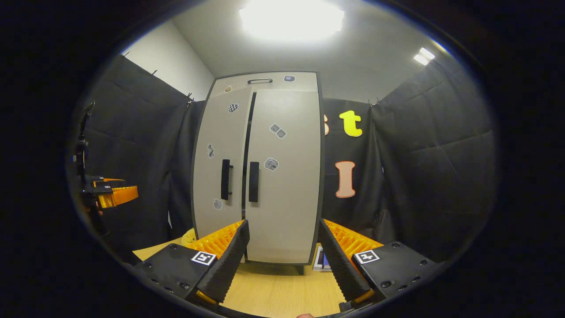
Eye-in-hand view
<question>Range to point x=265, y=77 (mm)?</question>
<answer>The depth is 532 mm.</answer>
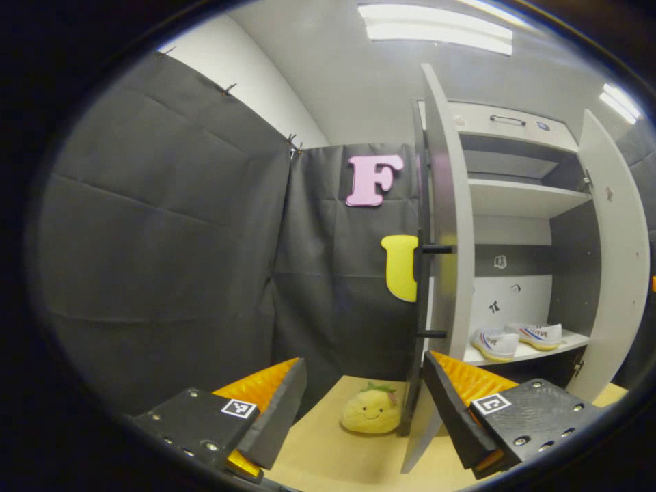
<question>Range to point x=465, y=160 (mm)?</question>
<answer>The depth is 600 mm.</answer>
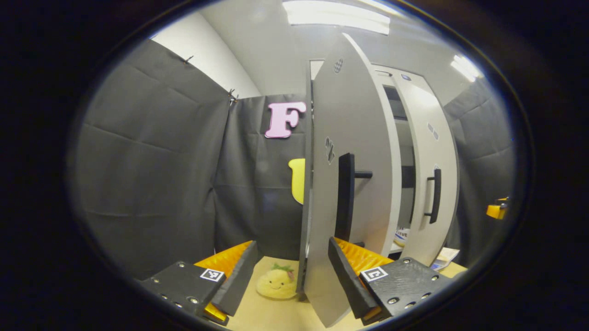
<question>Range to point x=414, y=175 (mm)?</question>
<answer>The depth is 613 mm.</answer>
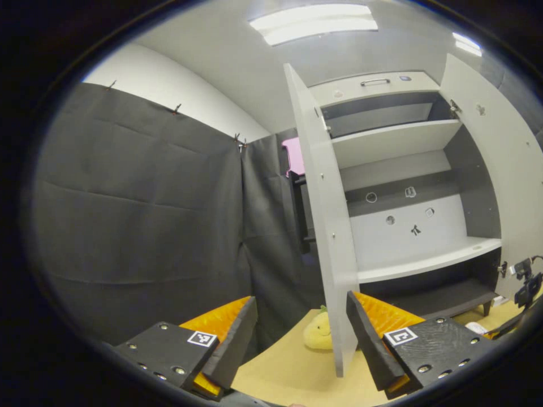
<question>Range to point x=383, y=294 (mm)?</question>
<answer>The depth is 516 mm.</answer>
